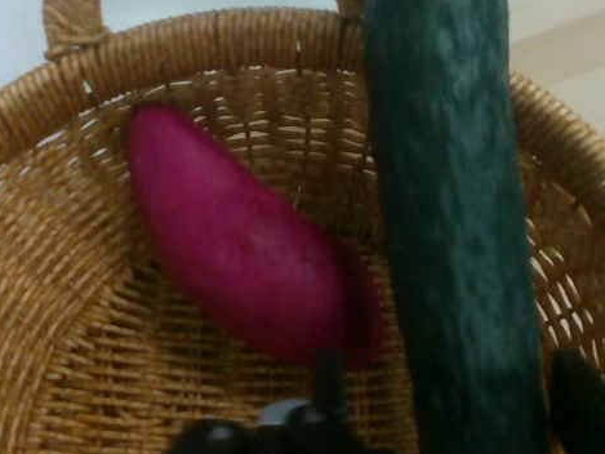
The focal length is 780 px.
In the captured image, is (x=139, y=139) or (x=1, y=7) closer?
(x=139, y=139)

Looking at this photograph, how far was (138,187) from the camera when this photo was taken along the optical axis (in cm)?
26.4

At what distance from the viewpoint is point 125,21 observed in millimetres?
358

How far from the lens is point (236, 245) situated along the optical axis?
247 mm

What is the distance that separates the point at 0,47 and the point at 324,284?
8.36 inches

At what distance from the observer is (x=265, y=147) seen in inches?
11.29

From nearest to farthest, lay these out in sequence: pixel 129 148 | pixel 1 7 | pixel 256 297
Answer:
pixel 256 297
pixel 129 148
pixel 1 7

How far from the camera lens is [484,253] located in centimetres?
16.9

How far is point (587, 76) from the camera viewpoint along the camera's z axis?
313 mm

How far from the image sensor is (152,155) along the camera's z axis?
260mm

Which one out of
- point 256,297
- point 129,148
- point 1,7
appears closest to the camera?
point 256,297

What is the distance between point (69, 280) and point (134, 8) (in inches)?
5.50

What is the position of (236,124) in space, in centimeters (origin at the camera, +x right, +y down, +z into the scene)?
(-2.3, -3.7, 28.0)

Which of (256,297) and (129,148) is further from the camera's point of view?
(129,148)

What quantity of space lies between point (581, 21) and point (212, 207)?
17.8cm

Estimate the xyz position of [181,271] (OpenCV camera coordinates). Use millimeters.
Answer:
(-40, 15, 255)

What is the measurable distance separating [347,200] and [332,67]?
56 millimetres

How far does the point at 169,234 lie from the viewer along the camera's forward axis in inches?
10.02

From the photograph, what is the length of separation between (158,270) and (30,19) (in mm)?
150

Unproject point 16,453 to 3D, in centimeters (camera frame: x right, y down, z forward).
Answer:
(-9.9, 7.9, 27.2)

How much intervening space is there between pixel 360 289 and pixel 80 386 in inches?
4.36

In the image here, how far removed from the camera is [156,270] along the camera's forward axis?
297 mm

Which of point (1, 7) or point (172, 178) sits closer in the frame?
point (172, 178)
